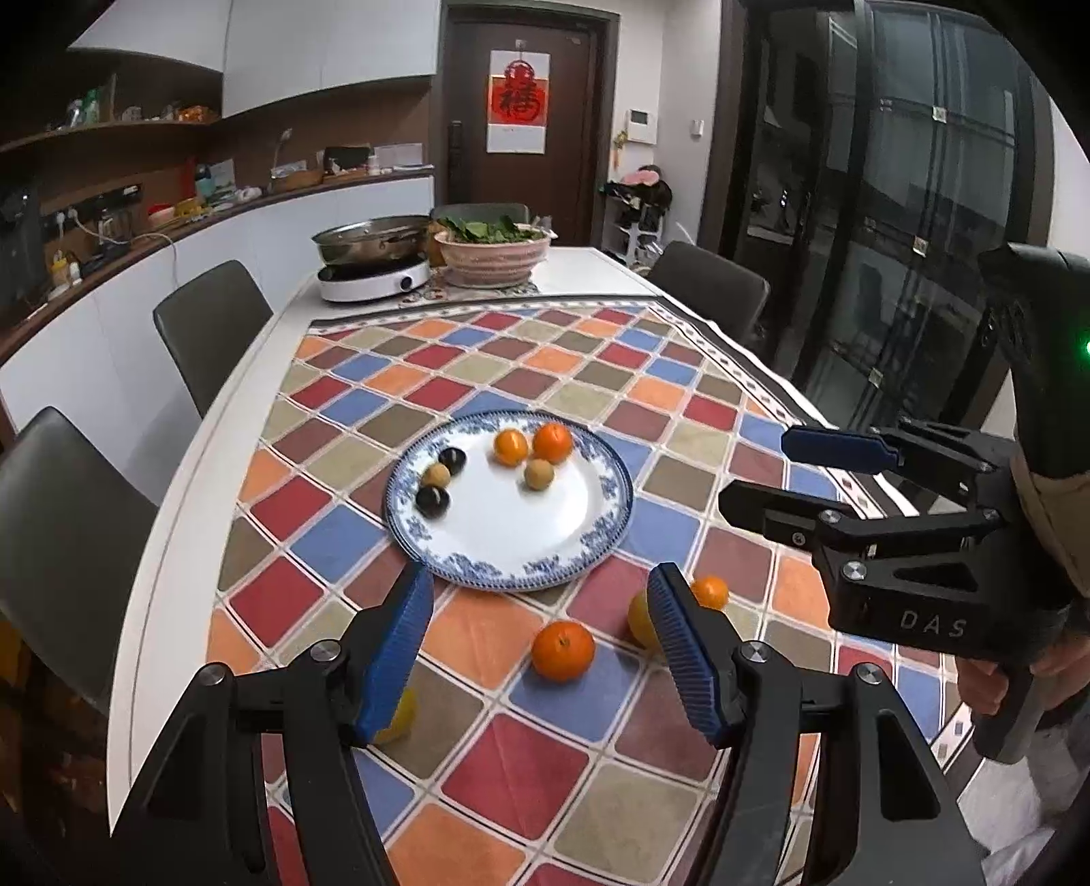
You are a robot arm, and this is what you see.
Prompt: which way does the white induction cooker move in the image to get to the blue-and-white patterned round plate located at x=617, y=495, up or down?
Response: Down

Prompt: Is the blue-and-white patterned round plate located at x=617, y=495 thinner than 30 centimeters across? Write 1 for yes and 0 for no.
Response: 1

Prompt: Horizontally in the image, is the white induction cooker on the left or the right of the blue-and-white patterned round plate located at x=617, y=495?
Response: Left

